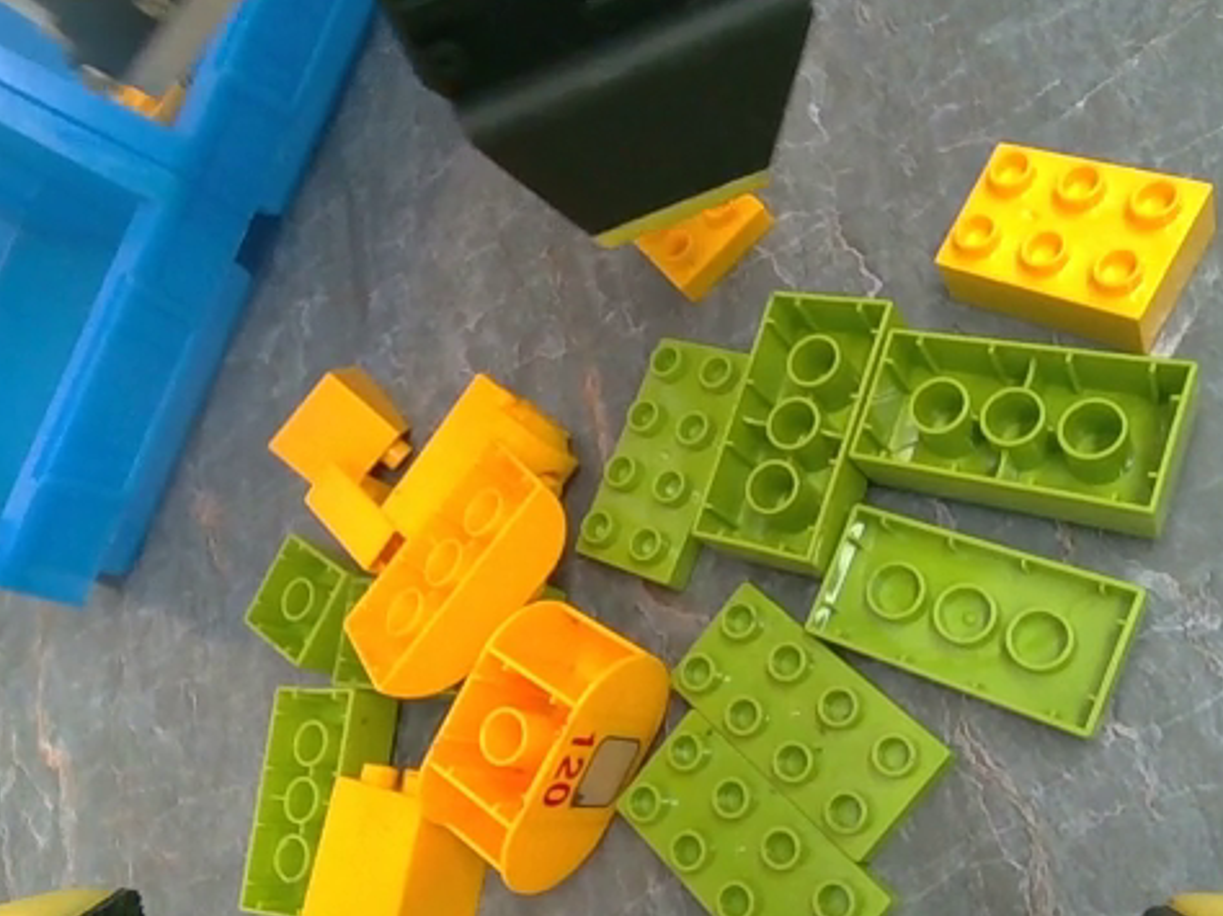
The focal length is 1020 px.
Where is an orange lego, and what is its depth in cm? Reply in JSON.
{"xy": [1072, 243], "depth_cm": 21.7}
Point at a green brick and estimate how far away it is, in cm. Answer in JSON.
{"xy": [780, 888], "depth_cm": 22.3}
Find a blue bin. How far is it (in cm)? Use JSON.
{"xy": [34, 251], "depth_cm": 49.1}
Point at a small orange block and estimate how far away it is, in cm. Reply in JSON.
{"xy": [695, 251], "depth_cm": 27.9}
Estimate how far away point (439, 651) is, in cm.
24.5
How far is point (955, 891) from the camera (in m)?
0.213
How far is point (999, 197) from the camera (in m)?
0.229
